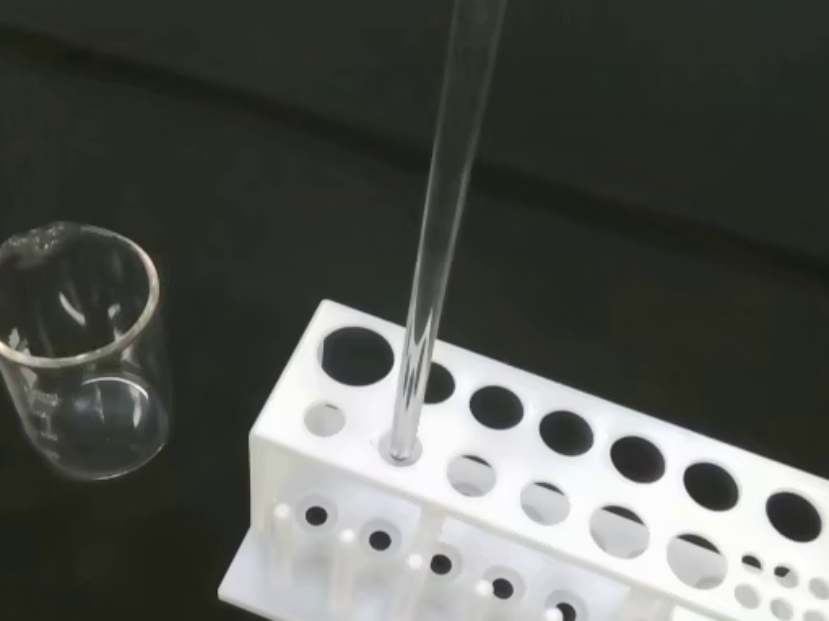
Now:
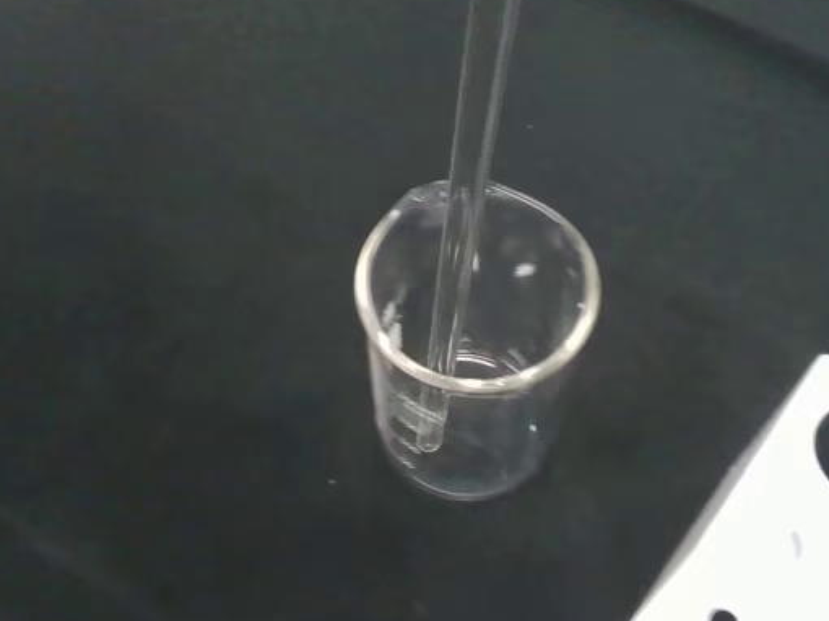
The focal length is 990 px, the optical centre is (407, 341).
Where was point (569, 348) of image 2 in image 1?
[141, 321]
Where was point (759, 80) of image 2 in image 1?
[300, 138]
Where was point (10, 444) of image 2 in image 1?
out of view
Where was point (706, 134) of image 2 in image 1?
[265, 181]
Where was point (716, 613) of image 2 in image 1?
[310, 510]
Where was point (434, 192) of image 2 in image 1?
[30, 238]
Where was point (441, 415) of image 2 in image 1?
[59, 395]
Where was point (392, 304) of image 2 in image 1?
[15, 329]
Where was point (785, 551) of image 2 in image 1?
[310, 427]
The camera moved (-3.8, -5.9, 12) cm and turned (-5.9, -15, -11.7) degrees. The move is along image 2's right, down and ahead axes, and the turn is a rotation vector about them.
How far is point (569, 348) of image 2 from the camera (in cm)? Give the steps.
Same point in image 1: (141, 321)
Lens distortion: small
Without the rotation = (141, 321) rotated by (5.9, 15, 11.7) degrees = (423, 195)
Parallax in y = 195 - 348 = -153 px
Pixels from centre = 195 - 341 = -146 px
Depth = (focal length * move down - pixels from centre * move ahead) / parallax = (990 * (-5.9) - (-146) * 12) / (-153) = (-5841 - (-1752)) / (-153) = -4089 / (-153) = 26.7 cm
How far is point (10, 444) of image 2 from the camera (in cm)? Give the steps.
Same point in image 1: out of view, so can't triangulate
Depth by eye ~ 36.2 cm
